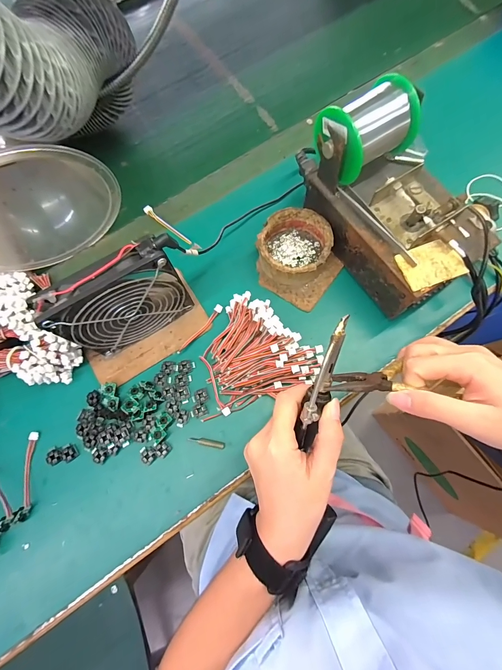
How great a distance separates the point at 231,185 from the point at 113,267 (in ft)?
0.792

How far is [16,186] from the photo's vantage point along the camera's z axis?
35.3cm

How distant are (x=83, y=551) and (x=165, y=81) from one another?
64.8 cm

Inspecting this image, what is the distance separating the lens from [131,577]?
553mm

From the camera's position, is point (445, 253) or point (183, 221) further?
point (183, 221)

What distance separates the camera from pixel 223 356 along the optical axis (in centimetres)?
33.8

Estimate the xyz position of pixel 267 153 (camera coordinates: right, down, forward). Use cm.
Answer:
(2.4, -26.3, 43.5)

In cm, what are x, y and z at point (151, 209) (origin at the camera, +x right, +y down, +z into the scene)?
(-13.5, -17.0, 40.8)

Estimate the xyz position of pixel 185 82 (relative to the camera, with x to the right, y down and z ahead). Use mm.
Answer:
(-105, -404, 482)

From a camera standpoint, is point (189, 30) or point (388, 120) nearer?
point (388, 120)

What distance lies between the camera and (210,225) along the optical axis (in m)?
0.402

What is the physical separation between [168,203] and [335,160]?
0.229m

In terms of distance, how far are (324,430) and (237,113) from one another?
48.0 centimetres

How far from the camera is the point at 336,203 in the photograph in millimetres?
325

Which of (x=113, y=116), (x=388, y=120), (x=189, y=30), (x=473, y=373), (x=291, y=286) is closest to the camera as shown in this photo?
(x=473, y=373)

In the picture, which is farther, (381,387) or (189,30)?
(189,30)

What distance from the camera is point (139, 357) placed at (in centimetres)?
35.3

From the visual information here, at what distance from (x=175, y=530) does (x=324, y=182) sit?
399 mm

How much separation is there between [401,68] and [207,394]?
1.867 ft

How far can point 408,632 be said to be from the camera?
19.5cm

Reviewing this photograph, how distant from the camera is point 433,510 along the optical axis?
1011mm

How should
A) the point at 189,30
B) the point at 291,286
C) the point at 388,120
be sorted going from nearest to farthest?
the point at 388,120, the point at 291,286, the point at 189,30

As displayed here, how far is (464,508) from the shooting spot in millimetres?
835
